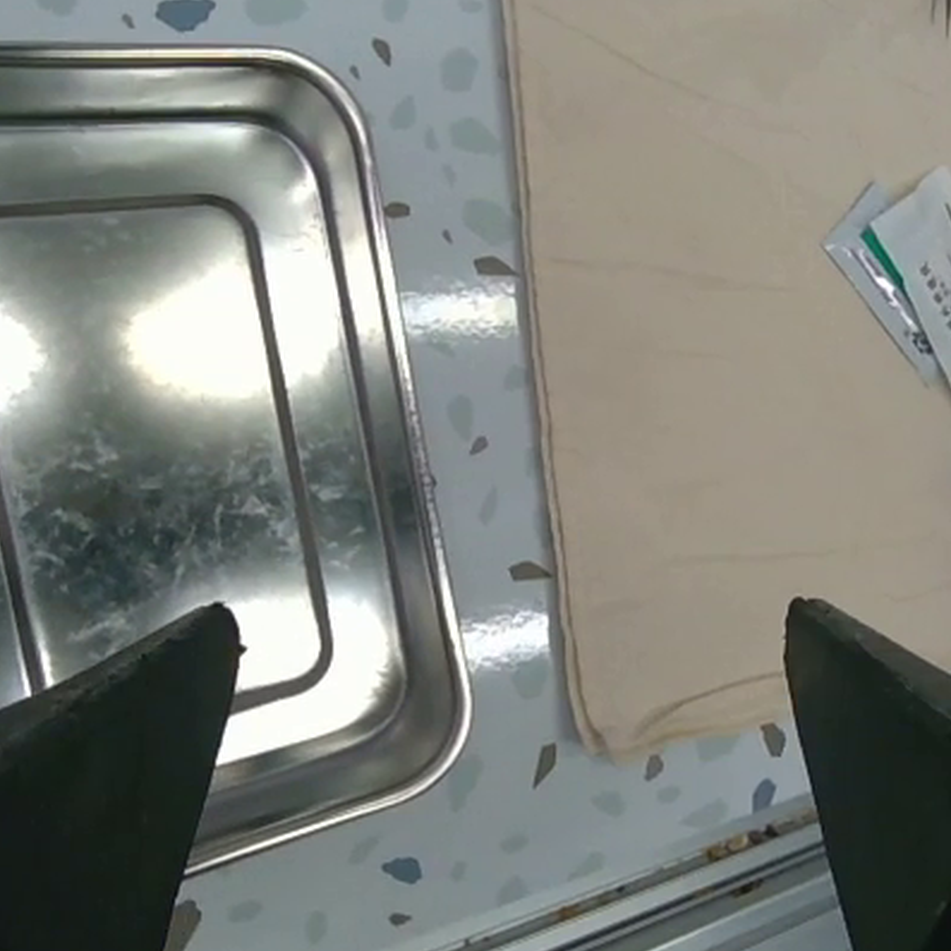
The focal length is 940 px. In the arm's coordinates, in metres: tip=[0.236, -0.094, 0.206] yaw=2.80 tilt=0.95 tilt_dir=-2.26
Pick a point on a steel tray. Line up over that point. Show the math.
Steel tray: at (99, 341)
Going straight down, the gripper lands at: (292, 543)
Gap right in the picture ≈ -0.062 m
Gap up in the picture ≈ 0.066 m
Picture right, in the arm's axes = (cos(yaw), sin(yaw)) = (cos(2.80), sin(2.80)) = (-0.942, 0.335)
Picture up, in the arm's axes = (-sin(yaw), cos(yaw)) = (-0.335, -0.942)
Move = gap right × picture right + gap up × picture up = -0.062 × (-0.942, 0.335) + 0.066 × (-0.335, -0.942) = (0.036, -0.083) m
New position = tip + move = (0.236, -0.094) + (0.036, -0.083) = (0.272, -0.177) m
Length of the move = √(0.036² + (-0.083)²) = 0.090 m
Lined up before moving (within 0.02 m)? 0.090 ≥ 0.02, so no
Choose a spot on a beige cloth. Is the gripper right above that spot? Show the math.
Beige cloth: at (731, 61)
Going straight down, the gripper lands at: (292, 543)
Gap right in the picture ≈ 0.185 m
Gap up in the picture ≈ 0.207 m
Picture right, in the arm's axes = (cos(yaw), sin(yaw)) = (cos(2.80), sin(2.80)) = (-0.942, 0.335)
Picture up, in the arm's axes = (-sin(yaw), cos(yaw)) = (-0.335, -0.942)
Move = gap right × picture right + gap up × picture up = 0.185 × (-0.942, 0.335) + 0.207 × (-0.335, -0.942) = (-0.244, -0.133) m
New position = tip + move = (0.236, -0.094) + (-0.244, -0.133) = (-0.008, -0.227) m
Length of the move = √((-0.244)² + (-0.133)²) = 0.278 m
Lined up (within 0.02 m)? 0.278 ≥ 0.02, so no
